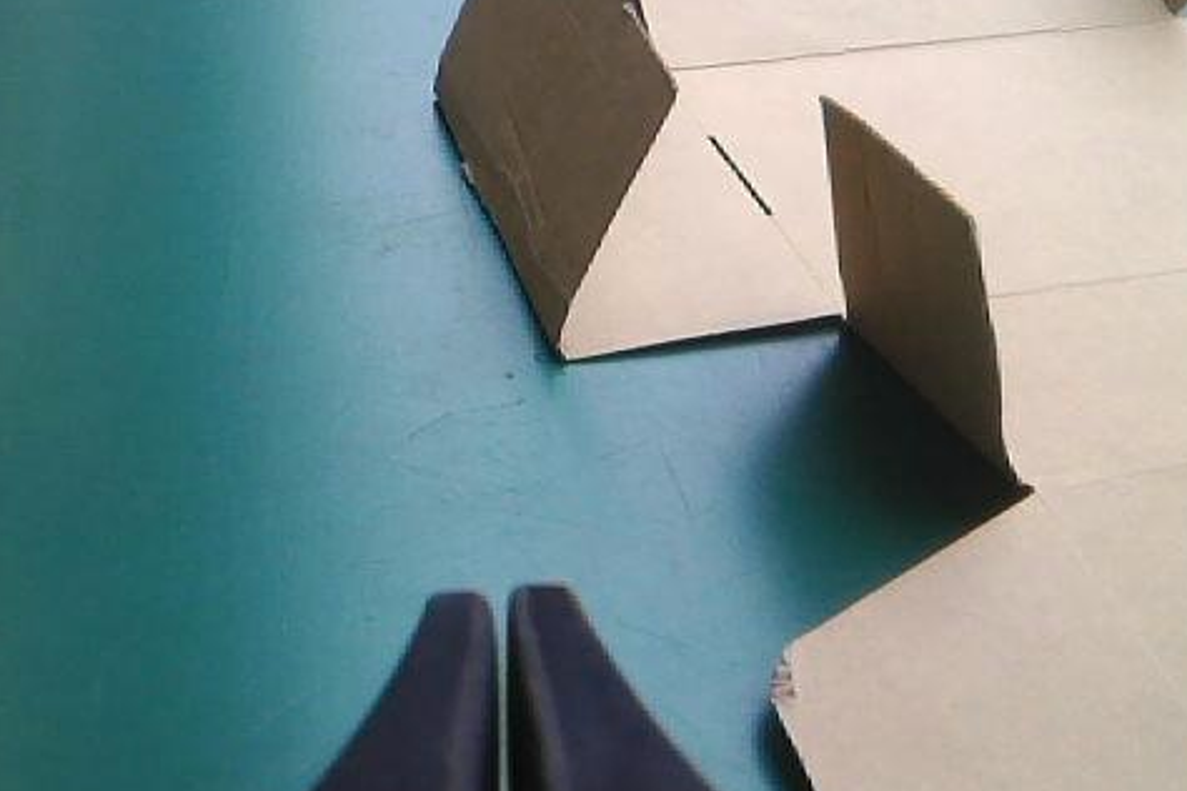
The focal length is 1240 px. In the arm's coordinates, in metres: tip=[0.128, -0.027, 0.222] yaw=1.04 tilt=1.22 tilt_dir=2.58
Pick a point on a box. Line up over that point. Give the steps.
Box: at (1128, 642)
Where the gripper would land: below the image
Gap right in the image: about 0.179 m
Gap up in the image: about 0.124 m
Image right, in the arm's axes = (cos(yaw), sin(yaw)) = (cos(1.04), sin(1.04)) = (0.506, 0.862)
Image up, in the arm's axes = (-sin(yaw), cos(yaw)) = (-0.862, 0.506)
Move = gap right * image right + gap up * image up = 0.179 * (0.506, 0.862) + 0.124 * (-0.862, 0.506) = (-0.016, 0.217) m
Target = tip + move = (0.128, -0.027) + (-0.016, 0.217) = (0.112, 0.190) m
Distance to move = sqrt((-0.016)^2 + 0.217^2) = 0.218 m
Lined up to begin with (within 0.02 m)? 0.218 >= 0.02, so no
